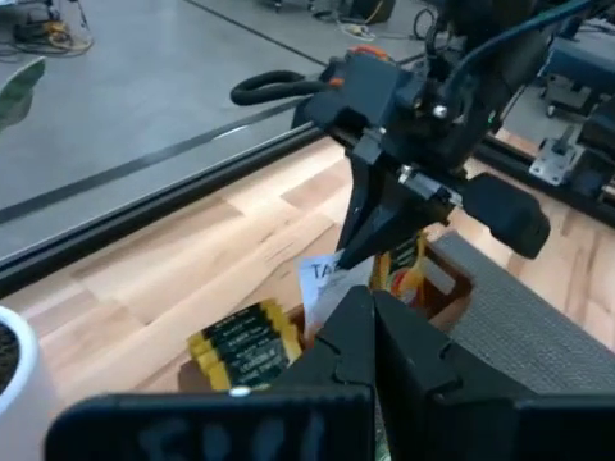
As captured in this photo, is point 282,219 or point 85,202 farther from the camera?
point 85,202

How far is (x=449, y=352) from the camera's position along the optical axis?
0.228ft

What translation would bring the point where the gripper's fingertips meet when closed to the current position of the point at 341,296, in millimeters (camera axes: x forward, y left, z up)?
(194, -7, -28)

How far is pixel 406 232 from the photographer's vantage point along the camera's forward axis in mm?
276

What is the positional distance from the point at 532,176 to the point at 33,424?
2.215 ft

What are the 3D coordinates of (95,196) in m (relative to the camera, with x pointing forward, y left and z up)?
(1.745, 0.858, 0.137)

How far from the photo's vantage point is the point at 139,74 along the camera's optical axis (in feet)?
8.621

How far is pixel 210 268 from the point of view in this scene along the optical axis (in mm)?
401

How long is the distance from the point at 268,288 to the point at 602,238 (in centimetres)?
49.4

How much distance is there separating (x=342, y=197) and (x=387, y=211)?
0.261m

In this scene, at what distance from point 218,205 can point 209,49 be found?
306.1 centimetres

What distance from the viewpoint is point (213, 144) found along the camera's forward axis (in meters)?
2.193

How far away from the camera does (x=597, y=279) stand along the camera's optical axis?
0.492 m

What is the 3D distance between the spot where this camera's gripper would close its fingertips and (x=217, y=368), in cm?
17.8

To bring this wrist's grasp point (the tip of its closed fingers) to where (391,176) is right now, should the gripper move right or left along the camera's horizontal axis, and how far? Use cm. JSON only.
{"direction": "right", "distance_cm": 3.7}

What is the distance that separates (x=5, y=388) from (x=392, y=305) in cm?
22.8

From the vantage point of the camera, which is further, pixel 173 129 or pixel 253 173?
pixel 173 129

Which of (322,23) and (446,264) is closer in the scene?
(446,264)

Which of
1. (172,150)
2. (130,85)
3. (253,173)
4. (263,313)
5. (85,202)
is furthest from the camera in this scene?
(130,85)

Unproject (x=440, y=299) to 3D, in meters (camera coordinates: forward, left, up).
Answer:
(0.382, -0.125, -0.065)

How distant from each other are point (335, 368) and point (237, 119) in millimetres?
2490

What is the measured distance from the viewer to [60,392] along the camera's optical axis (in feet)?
0.963

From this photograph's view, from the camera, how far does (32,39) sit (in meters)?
2.694

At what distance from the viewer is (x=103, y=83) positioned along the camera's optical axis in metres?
2.459

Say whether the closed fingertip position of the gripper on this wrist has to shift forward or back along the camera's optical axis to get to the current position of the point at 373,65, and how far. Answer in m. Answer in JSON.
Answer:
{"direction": "forward", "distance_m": 0.113}

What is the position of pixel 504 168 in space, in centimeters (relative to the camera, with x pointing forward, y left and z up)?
(65.8, -32.3, 10.2)

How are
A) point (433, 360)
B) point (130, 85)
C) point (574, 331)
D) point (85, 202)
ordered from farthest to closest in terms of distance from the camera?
1. point (130, 85)
2. point (85, 202)
3. point (574, 331)
4. point (433, 360)
